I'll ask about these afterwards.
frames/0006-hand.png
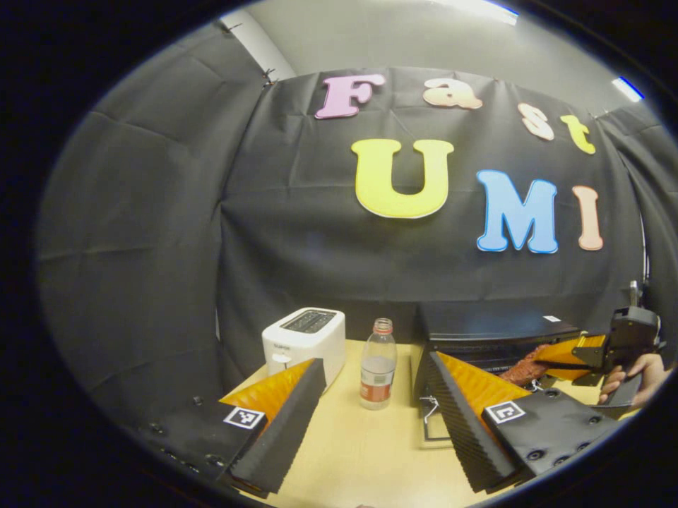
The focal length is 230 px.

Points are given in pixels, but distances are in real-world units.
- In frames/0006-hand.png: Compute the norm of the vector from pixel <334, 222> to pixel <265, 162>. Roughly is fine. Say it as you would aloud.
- four hundred eleven millimetres
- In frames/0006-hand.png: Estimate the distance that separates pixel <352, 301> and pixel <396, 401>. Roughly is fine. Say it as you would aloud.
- four hundred two millimetres
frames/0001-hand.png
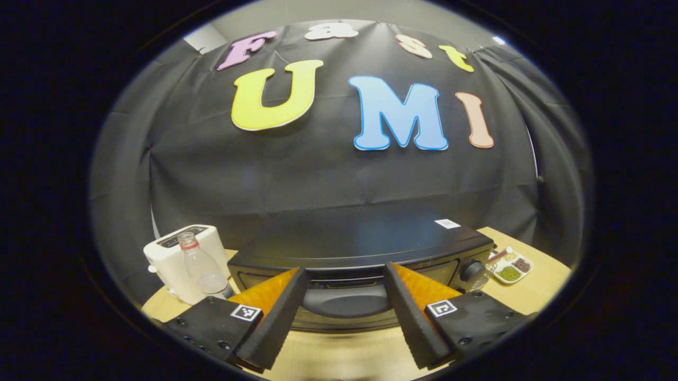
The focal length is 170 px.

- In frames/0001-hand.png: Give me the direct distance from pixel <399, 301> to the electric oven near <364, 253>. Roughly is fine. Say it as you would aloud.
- ninety-two millimetres
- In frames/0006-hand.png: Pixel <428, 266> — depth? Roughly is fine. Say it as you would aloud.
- six hundred eighty-two millimetres
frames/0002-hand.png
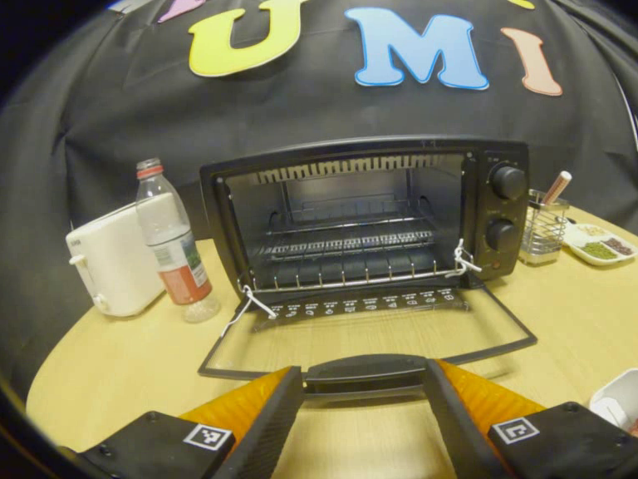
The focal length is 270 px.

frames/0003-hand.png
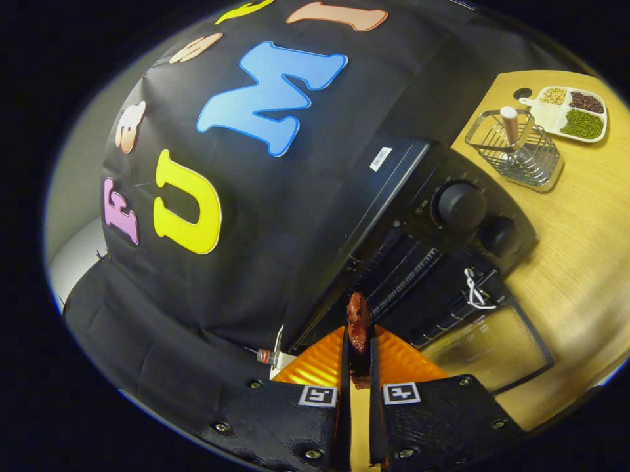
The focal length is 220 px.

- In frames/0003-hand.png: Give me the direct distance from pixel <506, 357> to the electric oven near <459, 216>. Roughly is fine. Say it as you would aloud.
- one hundred ninety-one millimetres
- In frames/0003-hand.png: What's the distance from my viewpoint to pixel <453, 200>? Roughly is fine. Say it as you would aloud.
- one hundred seventeen millimetres
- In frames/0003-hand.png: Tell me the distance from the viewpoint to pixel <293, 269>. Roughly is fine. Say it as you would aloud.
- six hundred sixty-three millimetres
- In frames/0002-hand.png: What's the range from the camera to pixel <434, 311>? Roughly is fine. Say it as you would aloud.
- two hundred sixty-eight millimetres
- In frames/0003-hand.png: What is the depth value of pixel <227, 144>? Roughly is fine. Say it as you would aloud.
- four hundred fifty millimetres
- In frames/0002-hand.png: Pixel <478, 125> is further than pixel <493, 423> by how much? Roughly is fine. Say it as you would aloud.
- four hundred sixty-eight millimetres
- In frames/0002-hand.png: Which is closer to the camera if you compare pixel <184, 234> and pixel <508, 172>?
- pixel <508, 172>
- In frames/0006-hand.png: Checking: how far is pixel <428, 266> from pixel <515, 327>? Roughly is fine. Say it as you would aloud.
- three hundred eighty-five millimetres
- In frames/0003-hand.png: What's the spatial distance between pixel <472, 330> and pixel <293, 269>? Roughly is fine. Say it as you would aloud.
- five hundred forty-nine millimetres
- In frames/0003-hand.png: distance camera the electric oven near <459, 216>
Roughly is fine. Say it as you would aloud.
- one hundred nineteen millimetres
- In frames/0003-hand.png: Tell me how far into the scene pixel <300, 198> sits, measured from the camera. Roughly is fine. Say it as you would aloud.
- five hundred twenty-eight millimetres
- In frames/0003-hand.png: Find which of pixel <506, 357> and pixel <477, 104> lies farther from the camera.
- pixel <477, 104>
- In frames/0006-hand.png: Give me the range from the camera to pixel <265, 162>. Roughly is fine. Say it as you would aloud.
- seven hundred ninety-four millimetres
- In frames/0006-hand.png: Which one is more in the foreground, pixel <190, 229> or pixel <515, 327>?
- pixel <515, 327>
